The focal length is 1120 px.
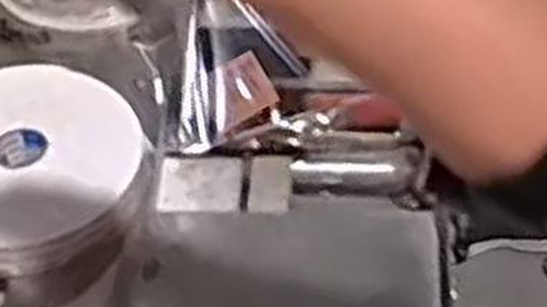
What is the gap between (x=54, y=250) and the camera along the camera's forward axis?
78.2 cm

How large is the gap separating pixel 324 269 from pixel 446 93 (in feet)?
1.30

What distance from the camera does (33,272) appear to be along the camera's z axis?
0.78 metres

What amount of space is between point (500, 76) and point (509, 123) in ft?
0.05

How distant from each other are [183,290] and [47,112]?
0.20m

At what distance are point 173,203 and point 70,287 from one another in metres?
0.10

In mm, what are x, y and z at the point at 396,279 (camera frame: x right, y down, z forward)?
(80, 82, 728)

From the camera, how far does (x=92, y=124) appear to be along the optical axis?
0.85m

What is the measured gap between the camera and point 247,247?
758 millimetres

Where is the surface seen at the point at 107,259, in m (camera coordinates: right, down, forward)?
(-0.117, 0.075, 0.790)

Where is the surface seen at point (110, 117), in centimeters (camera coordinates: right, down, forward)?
(-12.4, -2.7, 85.7)

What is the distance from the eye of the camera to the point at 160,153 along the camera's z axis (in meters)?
0.88

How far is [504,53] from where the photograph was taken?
0.35 m

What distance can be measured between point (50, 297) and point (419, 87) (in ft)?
1.59

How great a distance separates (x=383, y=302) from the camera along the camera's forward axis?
28.27 inches

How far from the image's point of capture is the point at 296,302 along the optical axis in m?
0.73

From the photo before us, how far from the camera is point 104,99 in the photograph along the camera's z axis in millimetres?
862

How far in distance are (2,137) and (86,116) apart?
6.4 centimetres
